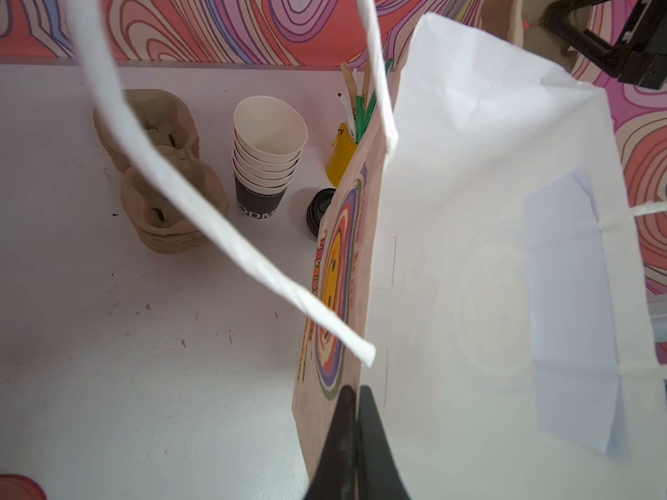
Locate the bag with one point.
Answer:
[472, 260]

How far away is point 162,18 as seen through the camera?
518mm

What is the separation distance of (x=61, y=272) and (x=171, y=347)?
0.511ft

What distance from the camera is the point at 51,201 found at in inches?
15.51

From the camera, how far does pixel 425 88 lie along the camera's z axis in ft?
0.49

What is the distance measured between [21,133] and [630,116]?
1044mm

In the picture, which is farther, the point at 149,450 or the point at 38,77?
the point at 38,77

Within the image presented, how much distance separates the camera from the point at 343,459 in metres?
0.07

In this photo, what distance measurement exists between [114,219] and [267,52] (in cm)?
48.1

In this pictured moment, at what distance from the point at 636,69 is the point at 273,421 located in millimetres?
492

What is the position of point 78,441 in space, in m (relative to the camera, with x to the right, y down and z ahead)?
(-0.266, 0.188, 0.316)

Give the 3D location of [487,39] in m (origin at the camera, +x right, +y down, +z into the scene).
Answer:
(0.077, -0.098, 0.133)

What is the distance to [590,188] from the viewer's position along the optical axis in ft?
0.55

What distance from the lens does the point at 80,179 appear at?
16.38 inches

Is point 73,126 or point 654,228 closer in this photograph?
point 73,126

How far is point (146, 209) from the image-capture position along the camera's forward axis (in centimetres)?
34.9

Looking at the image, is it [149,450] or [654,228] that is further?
[654,228]

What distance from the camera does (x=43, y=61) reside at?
482 mm
